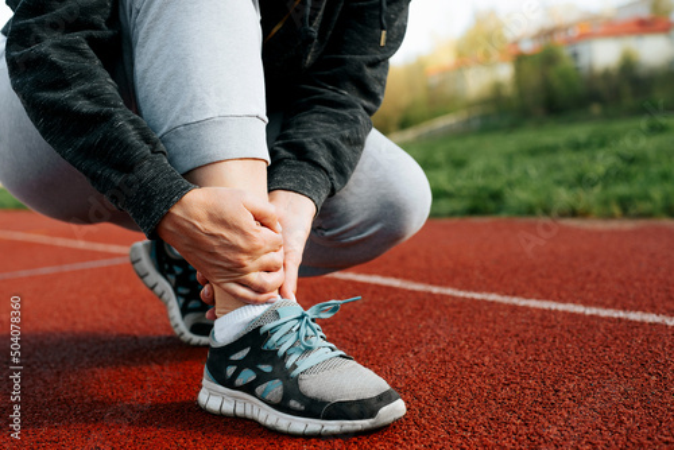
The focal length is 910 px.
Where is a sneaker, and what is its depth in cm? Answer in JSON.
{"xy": [295, 376], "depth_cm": 104.7}
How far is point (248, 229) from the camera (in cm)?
97.9
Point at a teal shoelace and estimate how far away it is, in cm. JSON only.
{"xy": [302, 334], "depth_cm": 106.1}
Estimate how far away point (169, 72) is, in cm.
103.5
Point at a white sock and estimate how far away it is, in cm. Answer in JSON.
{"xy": [236, 322], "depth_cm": 106.8}
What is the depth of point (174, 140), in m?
1.022
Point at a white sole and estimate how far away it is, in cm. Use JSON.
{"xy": [281, 419], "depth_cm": 104.8}
